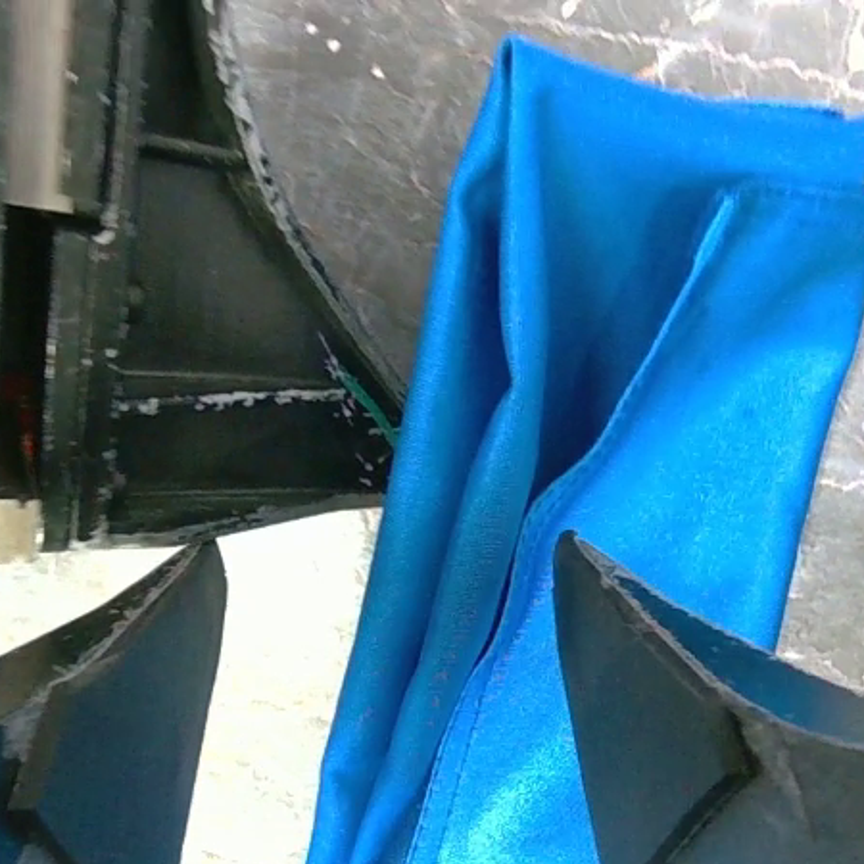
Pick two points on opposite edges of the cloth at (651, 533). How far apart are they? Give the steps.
True span ≈ 8.6 cm
Opposite edges: (393, 475), (792, 566)
Span in the image = √((792 - 393)² + (566 - 475)²) = 409 px
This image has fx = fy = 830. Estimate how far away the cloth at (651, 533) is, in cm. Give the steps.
Distance = focal length · true span / span in the image = 830 · 8.6 / 409 = 17.5 cm
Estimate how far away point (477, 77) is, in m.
0.191
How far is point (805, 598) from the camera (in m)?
0.173
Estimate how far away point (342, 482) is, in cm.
16.6
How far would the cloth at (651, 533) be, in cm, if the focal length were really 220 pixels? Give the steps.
Distance = focal length · true span / span in the image = 220 · 8.6 / 409 = 4.6 cm
